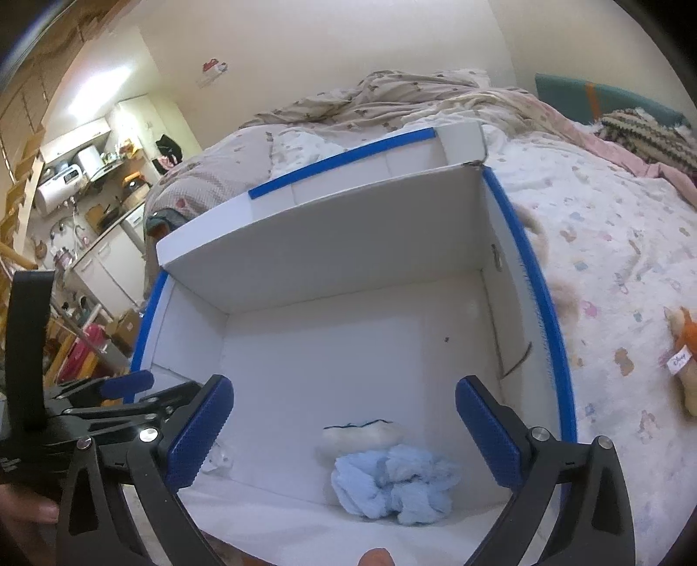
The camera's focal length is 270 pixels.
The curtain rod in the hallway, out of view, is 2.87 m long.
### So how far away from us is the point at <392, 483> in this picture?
Maybe 0.156 metres.

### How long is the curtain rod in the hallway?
2.87 m

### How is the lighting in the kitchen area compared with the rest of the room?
It has a bright, glaring light overhead, while the rest of the room is more softly lit.

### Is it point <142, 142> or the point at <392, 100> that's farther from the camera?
Point <142, 142> is farther.

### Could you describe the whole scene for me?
A black gripper with blue pads reaches toward an open white box with blue edging, which holds a crumpled light blue item and a small whitish one. Behind the box is a bed with rumpled, patterned bedding and a soft toy at the right. A cluttered kitchen area with white cabinets is visible on the left.

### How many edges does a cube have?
12 edges

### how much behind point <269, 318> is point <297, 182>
Just about 0.095 metres.

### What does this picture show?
It shows a gripper in front of an open white box with a few soft-looking items inside, set beside a bed in a lived-in room.

